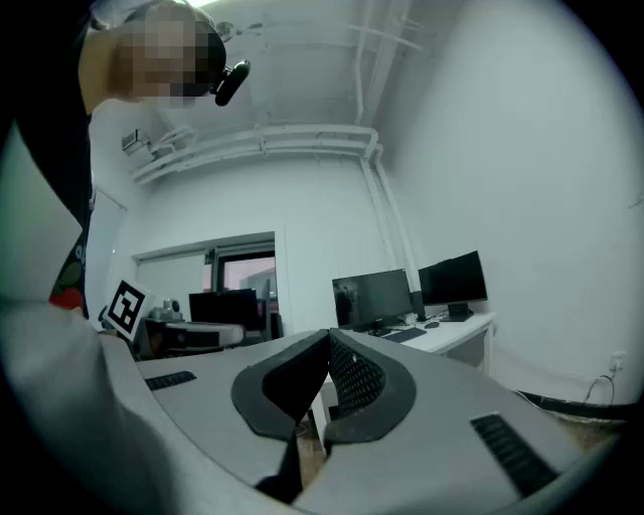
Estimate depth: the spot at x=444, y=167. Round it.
Roughly 42 inches from the viewpoint.
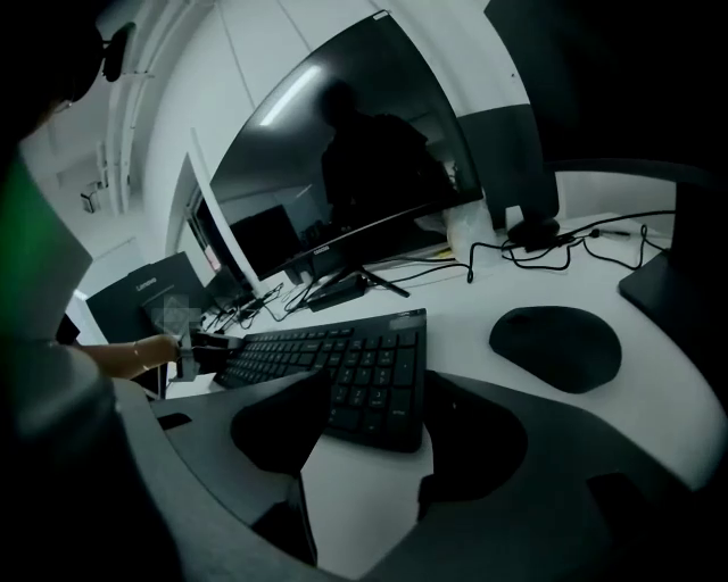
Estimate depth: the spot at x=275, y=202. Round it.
Roughly 13 inches from the viewpoint.
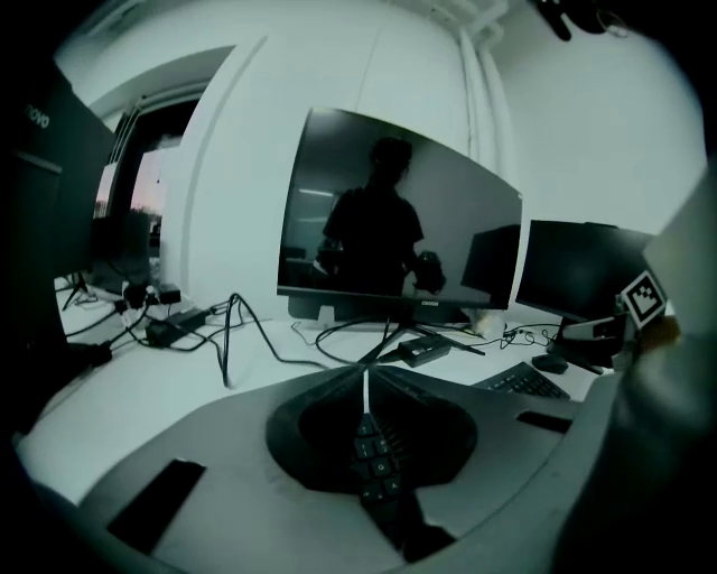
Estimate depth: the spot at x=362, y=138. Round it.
Roughly 10 inches from the viewpoint.
